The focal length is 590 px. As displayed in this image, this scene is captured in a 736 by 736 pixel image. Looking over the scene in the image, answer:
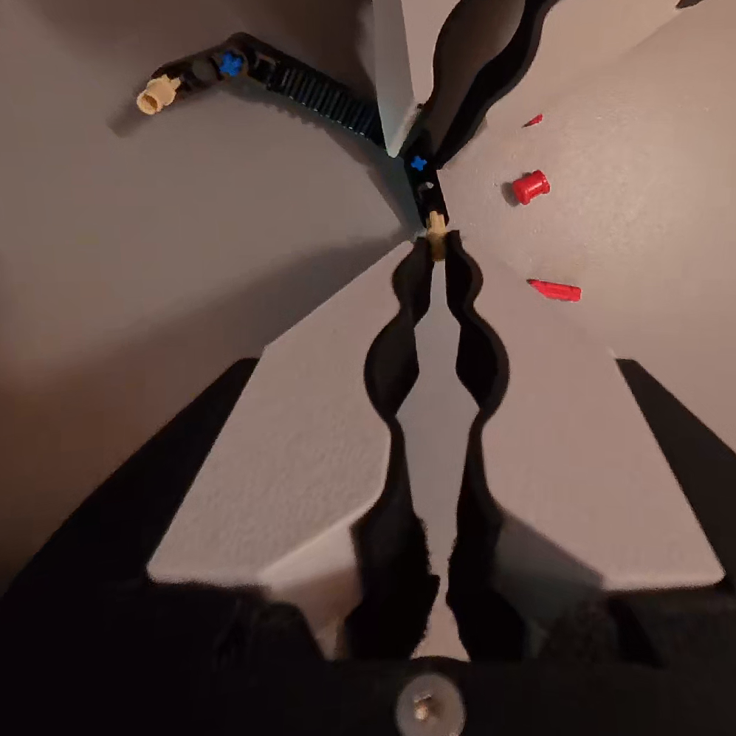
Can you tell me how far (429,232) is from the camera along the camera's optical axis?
14.8 cm

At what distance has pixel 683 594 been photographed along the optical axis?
0.204ft

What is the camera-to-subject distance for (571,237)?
164 mm

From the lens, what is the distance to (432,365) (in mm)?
171

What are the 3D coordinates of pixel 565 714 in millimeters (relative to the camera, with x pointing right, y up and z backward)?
(17, -28, -51)

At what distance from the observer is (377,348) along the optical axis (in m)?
0.098

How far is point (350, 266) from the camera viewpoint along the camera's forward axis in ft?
0.535

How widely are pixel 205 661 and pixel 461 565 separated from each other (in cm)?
13.4

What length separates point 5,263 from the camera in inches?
6.20

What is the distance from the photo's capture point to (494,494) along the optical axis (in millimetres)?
74

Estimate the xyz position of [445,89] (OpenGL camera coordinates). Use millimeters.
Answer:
(22, 76, -152)

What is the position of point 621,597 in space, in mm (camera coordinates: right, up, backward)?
(27, -24, -63)

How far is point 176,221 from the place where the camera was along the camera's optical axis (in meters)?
0.157
